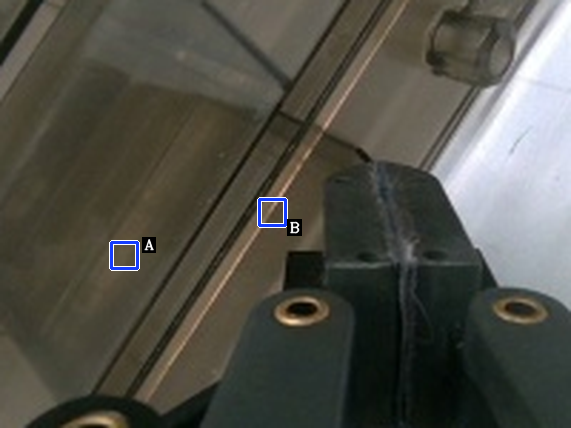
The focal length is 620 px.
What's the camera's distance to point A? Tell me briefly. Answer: Depth: 8.0 cm.
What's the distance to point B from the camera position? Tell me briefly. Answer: Roughly 9.1 cm.
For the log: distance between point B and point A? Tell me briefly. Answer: Roughly 2.2 cm.
